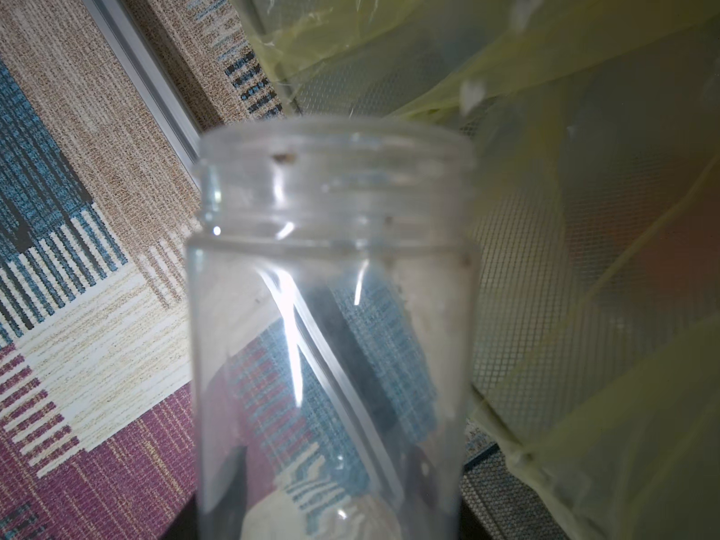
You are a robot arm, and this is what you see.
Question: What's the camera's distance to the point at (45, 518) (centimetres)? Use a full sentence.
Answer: The distance from the camera to the point at (45, 518) is 28.2 cm.

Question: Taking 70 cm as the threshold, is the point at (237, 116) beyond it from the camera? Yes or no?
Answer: no

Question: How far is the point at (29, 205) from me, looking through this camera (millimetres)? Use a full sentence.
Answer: Seen from the camera, the point at (29, 205) lies at a depth of 259 mm.

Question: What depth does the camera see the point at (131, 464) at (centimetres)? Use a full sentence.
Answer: Looking through the camera, the point at (131, 464) is about 28.8 cm away.

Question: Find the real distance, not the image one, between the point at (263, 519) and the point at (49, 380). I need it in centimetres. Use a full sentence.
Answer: In the real scene, the point at (263, 519) and the point at (49, 380) are separated by 35.1 cm, point to point.

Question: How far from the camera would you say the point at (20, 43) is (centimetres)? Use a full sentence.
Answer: From the viewpoint of this photo, the point at (20, 43) is 25.0 cm away.

